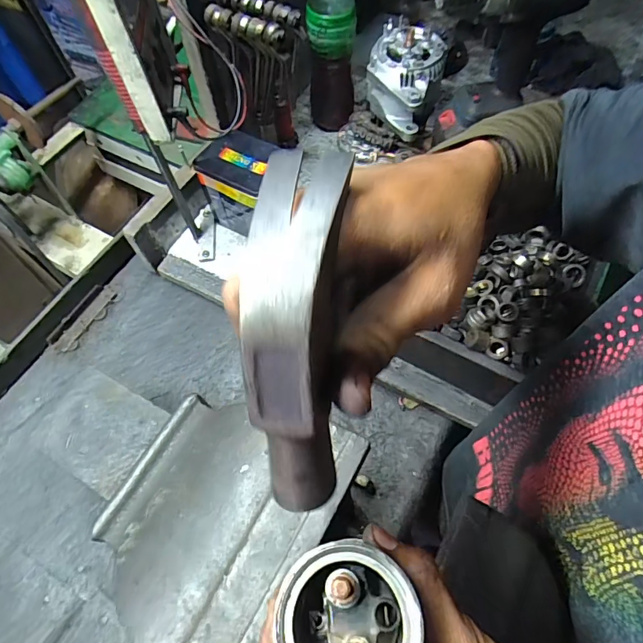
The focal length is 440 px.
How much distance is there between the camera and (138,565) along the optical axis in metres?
0.32

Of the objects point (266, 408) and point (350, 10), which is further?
point (350, 10)

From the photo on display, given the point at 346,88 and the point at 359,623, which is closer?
the point at 359,623

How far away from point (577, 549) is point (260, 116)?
27.41 inches

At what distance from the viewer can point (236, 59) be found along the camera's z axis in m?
0.60

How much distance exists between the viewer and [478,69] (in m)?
0.89

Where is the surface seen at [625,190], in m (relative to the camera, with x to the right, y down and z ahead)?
(0.187, -0.080, 0.270)

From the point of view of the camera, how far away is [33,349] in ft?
2.18

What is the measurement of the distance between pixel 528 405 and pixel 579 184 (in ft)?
0.68

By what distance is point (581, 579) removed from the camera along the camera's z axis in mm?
291

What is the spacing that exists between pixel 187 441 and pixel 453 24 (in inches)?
35.41

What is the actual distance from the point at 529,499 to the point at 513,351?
185mm

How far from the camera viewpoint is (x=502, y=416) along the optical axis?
0.46 m

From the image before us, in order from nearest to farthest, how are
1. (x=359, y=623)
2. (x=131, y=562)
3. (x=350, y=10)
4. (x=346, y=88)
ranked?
(x=359, y=623)
(x=131, y=562)
(x=350, y=10)
(x=346, y=88)

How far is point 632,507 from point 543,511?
4.24 inches

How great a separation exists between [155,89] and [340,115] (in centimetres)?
45.3

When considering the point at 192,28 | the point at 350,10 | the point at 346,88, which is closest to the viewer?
the point at 192,28

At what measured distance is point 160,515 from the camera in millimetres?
346

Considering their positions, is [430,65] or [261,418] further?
[430,65]

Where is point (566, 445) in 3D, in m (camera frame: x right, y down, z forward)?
(0.179, 0.091, 0.322)

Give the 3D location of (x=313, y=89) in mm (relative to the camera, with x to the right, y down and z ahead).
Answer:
(-13, -407, 772)

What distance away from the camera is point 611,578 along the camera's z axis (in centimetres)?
26.3

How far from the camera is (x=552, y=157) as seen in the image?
31.3 cm
